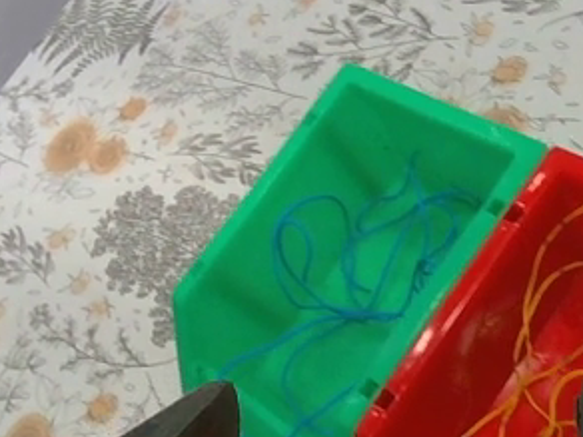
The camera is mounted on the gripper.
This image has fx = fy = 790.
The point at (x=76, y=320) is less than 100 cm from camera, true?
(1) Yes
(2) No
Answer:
1
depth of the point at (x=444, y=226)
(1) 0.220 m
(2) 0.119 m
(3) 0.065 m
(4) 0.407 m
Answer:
4
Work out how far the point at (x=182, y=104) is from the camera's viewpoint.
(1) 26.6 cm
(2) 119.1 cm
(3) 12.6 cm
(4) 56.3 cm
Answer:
4
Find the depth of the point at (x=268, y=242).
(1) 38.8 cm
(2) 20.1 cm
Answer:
1
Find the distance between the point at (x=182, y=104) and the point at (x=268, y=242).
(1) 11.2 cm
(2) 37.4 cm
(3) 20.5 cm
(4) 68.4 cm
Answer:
3
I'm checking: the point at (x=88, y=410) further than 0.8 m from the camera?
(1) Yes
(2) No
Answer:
2
